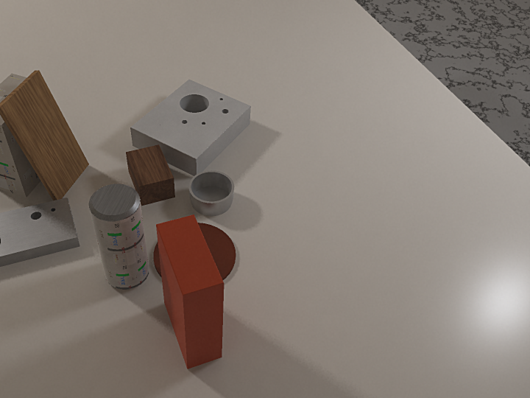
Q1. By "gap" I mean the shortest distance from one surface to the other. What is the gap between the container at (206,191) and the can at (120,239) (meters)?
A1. 0.101 metres.

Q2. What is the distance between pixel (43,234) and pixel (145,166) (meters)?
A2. 0.157 metres.

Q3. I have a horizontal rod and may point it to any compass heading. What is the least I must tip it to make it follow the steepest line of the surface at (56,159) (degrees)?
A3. 73°.

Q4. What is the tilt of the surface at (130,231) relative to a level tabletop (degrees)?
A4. 90°.

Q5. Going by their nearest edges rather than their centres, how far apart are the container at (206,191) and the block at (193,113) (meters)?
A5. 0.019 metres.

